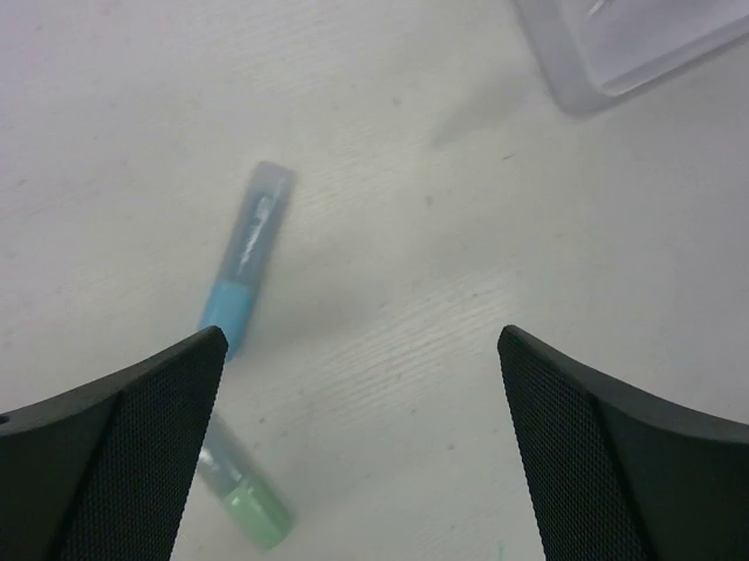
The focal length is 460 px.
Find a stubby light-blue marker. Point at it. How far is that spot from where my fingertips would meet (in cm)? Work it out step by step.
Where the fingertips would meet: at (356, 359), depth ≈ 14.8 cm
Stubby light-blue marker: at (227, 310), depth ≈ 25.2 cm
Ahead = object depth - fingertip depth = 25.2 - 14.8 = 10.4 cm
Right of the fingertips ≈ -7.7 cm
Down from the fingertips ≈ -1.0 cm
Straight-line distance = sqrt(ahead^2 + right^2 + down^2) = sqrt(10.4^2 + (-7.7)^2 + (-1.0)^2) = 13.0 cm
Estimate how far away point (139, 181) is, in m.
0.256
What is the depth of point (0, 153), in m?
0.243
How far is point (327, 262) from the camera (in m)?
0.278
